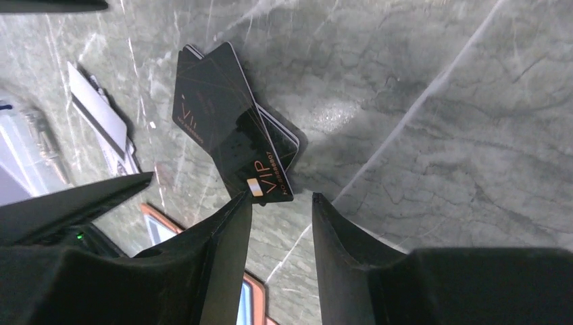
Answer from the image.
The side of the gripper that the black card seen at 215,114 is on is the left.
Only counting the approach direction, the black card seen at 215,114 is forward of the fingertip plane by 45 mm.
